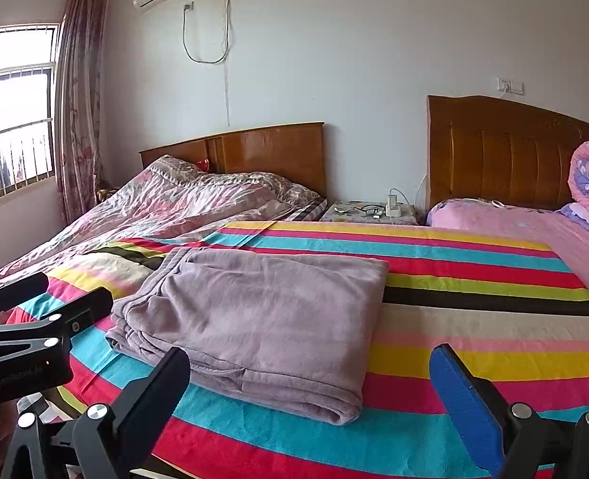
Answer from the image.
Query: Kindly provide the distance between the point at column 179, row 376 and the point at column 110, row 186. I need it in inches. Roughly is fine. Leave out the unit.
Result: 103
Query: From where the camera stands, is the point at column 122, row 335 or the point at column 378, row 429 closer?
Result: point at column 378, row 429
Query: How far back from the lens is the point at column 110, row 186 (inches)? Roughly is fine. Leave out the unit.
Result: 84
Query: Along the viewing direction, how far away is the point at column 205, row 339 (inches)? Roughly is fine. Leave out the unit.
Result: 10
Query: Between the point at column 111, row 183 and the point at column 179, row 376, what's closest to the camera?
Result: point at column 179, row 376
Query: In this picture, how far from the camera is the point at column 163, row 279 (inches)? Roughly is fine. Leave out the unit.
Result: 14
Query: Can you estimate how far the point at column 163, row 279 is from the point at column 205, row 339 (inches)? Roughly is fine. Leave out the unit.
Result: 5
